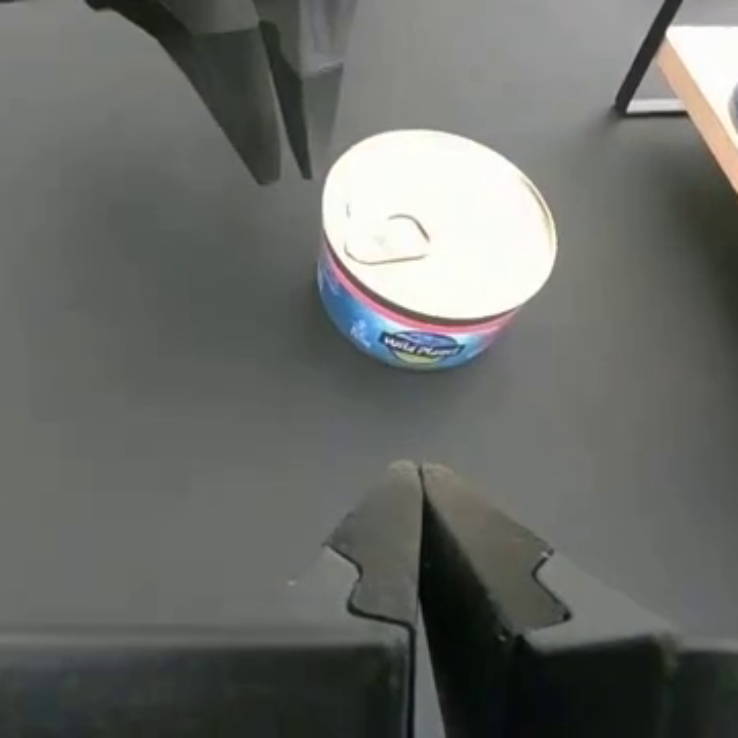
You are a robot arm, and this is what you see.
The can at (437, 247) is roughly 8.2 cm across.
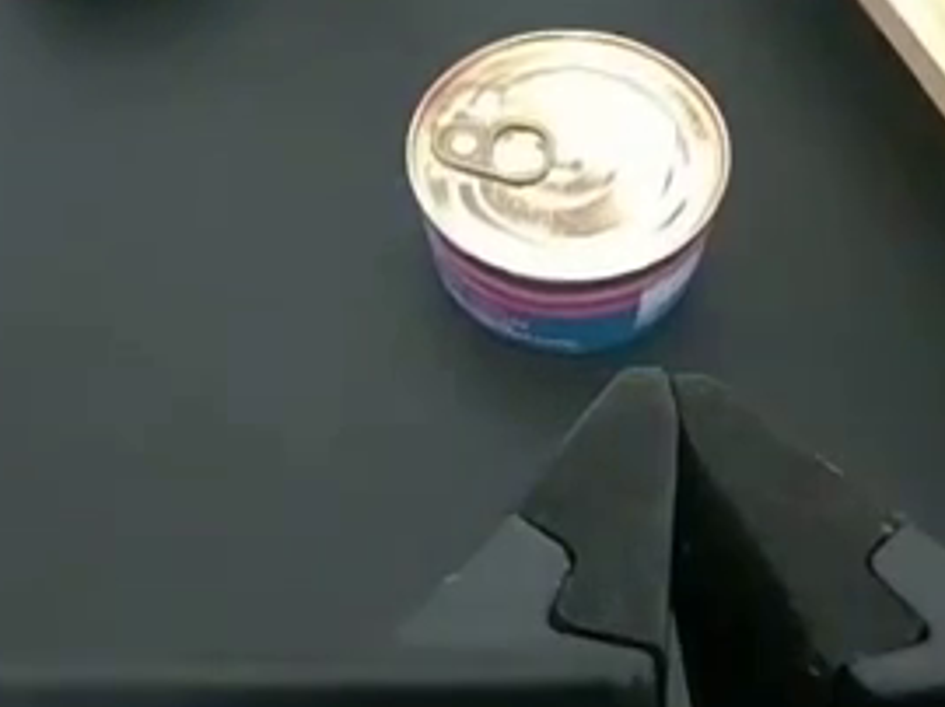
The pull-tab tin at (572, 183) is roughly 8.4 cm across.
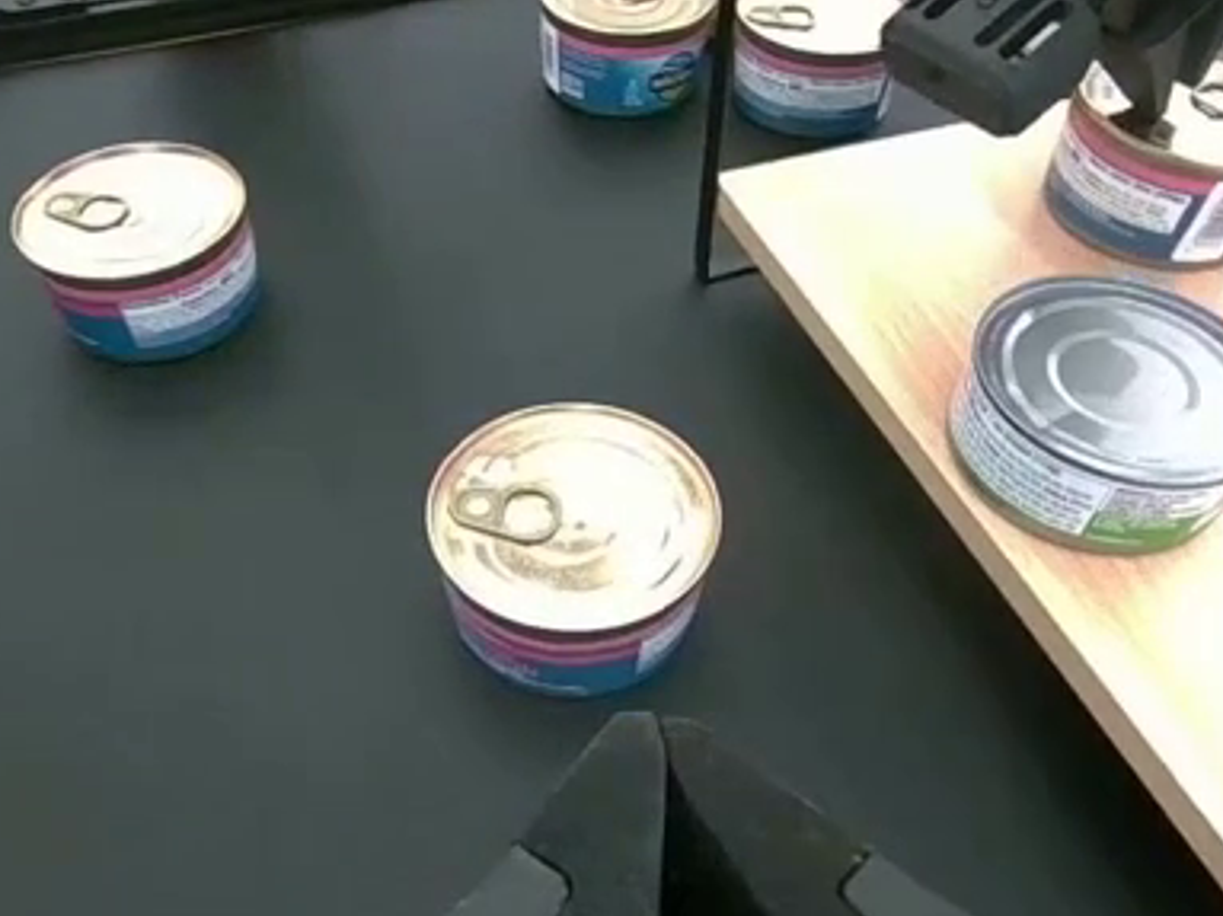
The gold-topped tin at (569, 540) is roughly 8.1 cm across.
